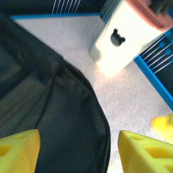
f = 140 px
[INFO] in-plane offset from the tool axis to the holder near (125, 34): 11.8 cm right / 2.9 cm up
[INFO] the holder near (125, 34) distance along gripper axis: 31.5 cm
